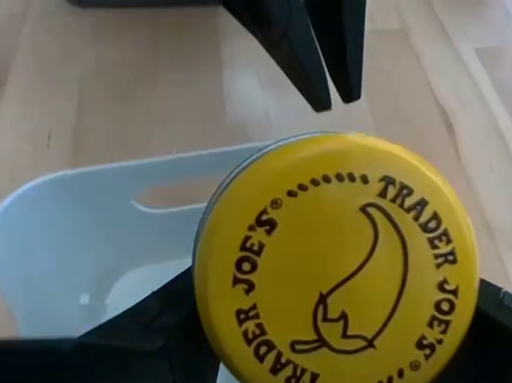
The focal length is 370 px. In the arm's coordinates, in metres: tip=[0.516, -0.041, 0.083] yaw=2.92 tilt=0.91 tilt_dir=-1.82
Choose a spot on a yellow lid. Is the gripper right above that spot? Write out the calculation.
Yellow lid: at (337, 266)
Going straight down, the gripper lands at: (307, 262)
Gap right in the image ≈ -0.001 m
Gap up in the image ≈ -0.018 m
Image right, in the arm's axes = (cos(yaw), sin(yaw)) = (cos(2.92), sin(2.92)) = (-0.976, 0.220)
Image up, in the arm's axes = (-sin(yaw), cos(yaw)) = (-0.220, -0.976)
Move = gap right * image right + gap up * image up = -0.001 * (-0.976, 0.220) + (-0.018) * (-0.220, -0.976) = (0.005, 0.017) m
New position = tip + move = (0.516, -0.041) + (0.005, 0.017) = (0.521, -0.024) m
Distance to move = sqrt(0.005^2 + 0.017^2) = 0.018 m
Lined up (within 0.02 m)? 0.018 < 0.02, so yes
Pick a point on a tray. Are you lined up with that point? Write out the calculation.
Tray: at (37, 243)
Going straight down, the gripper lands at: (307, 262)
Gap right in the image ≈ -0.089 m
Gap up in the image ≈ 0.010 m
Image right, in the arm's axes = (cos(yaw), sin(yaw)) = (cos(2.92), sin(2.92)) = (-0.976, 0.220)
Image up, in the arm's axes = (-sin(yaw), cos(yaw)) = (-0.220, -0.976)
Move = gap right * image right + gap up * image up = -0.089 * (-0.976, 0.220) + 0.010 * (-0.220, -0.976) = (0.085, -0.029) m
New position = tip + move = (0.516, -0.041) + (0.085, -0.029) = (0.601, -0.070) m
Distance to move = sqrt(0.085^2 + (-0.029)^2) = 0.090 m
Lined up (within 0.02 m)? 0.090 >= 0.02, so no
